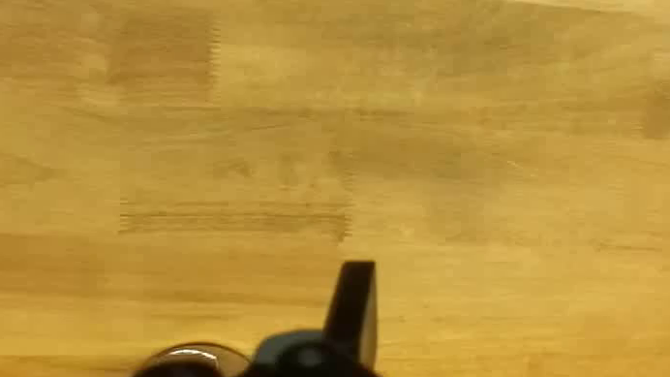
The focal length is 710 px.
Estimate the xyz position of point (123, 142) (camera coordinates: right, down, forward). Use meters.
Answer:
(-0.117, -0.025, 0.421)

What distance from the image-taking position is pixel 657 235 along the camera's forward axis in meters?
0.45

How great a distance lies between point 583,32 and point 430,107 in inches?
4.08

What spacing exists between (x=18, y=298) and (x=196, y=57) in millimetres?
175

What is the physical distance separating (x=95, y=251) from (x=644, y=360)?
0.37m

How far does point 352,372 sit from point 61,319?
1.228ft

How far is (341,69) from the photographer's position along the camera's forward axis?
41.6 cm

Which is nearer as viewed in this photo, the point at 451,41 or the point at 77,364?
the point at 451,41

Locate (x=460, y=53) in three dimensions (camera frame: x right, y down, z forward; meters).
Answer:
(0.075, -0.080, 0.417)

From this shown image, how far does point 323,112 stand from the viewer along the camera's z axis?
42.2 centimetres

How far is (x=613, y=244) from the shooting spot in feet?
1.49

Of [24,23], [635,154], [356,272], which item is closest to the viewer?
[356,272]

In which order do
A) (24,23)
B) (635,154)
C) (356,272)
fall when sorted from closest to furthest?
(356,272) → (24,23) → (635,154)

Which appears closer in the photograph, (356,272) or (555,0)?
(356,272)

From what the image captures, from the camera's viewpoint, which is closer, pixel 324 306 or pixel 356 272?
pixel 356 272

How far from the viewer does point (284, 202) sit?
43.4cm

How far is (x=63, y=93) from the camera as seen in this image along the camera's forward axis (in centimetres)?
41.3

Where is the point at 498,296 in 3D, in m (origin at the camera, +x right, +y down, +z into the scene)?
(0.108, 0.071, 0.457)

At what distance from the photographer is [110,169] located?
425 mm

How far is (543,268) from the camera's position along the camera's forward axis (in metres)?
0.45

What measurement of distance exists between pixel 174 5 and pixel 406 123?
0.469 feet

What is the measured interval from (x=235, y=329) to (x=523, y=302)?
0.611 feet

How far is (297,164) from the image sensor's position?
1.407 ft
